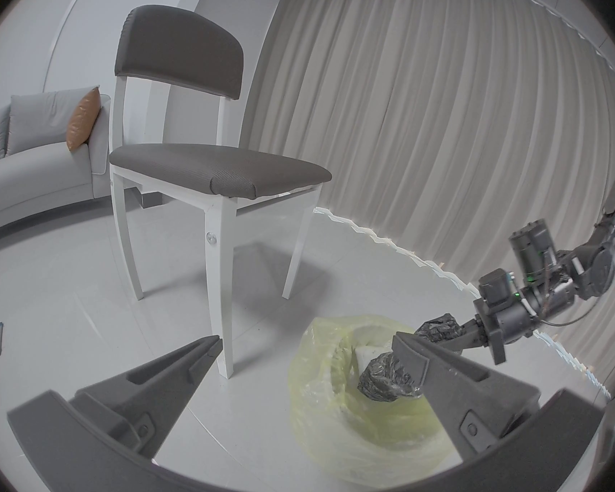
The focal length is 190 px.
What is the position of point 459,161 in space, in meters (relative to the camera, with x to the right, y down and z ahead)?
(1.049, -0.577, 0.996)

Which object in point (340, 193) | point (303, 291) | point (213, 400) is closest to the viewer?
point (213, 400)

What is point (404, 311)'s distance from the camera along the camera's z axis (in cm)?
75.5

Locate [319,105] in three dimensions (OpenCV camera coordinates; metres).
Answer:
(0.111, -1.227, 1.394)

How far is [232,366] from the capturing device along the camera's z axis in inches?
14.04

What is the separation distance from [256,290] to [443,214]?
1.302m

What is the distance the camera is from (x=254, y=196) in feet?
0.600

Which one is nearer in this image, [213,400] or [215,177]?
[215,177]

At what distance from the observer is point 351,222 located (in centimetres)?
157.8

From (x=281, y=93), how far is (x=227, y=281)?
6.756ft

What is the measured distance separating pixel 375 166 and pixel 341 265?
0.887 metres

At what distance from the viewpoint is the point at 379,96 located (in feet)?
3.762

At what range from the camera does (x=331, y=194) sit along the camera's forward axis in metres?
1.619

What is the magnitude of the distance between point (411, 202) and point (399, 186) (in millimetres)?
151

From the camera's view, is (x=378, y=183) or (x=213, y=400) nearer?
(x=213, y=400)

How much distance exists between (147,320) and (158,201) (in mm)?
894

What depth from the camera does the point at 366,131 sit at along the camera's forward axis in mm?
1277

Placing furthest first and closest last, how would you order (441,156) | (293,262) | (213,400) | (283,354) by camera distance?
(441,156), (293,262), (283,354), (213,400)

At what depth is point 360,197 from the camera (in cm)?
148.8

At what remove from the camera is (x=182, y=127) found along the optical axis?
4.498ft

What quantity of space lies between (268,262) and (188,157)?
65.3cm

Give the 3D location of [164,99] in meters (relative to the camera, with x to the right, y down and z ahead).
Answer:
(-0.795, -0.826, 0.701)

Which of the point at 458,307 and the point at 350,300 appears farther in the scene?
the point at 458,307
